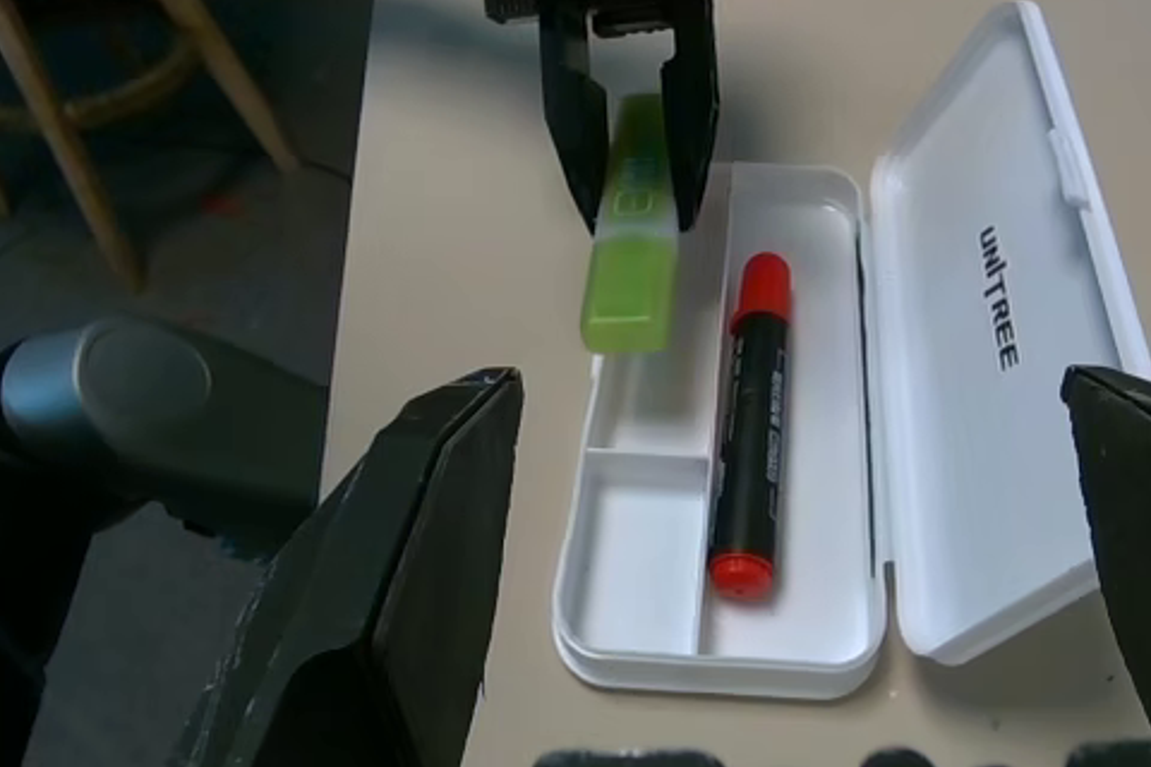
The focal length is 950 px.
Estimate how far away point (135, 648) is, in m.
1.054
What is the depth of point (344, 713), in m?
0.078
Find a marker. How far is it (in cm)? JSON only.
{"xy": [742, 557], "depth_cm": 24.7}
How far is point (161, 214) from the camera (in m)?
1.487
